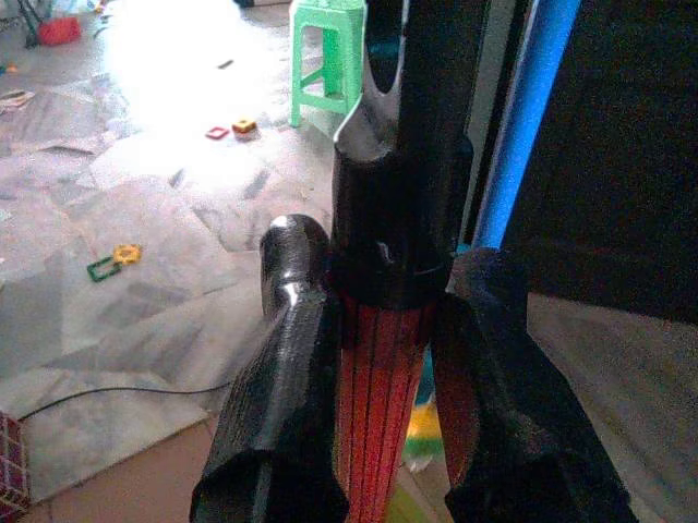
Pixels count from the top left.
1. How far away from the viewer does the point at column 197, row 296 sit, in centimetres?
I'd say 106.3 cm.
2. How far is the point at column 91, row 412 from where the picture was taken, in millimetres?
868 mm from the camera.
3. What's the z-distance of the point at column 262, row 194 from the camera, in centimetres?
Around 134.6 cm.
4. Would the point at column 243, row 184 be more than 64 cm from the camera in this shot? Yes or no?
Yes
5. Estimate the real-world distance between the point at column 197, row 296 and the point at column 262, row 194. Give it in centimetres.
Approximately 41.5 cm.
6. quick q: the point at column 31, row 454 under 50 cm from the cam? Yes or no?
No
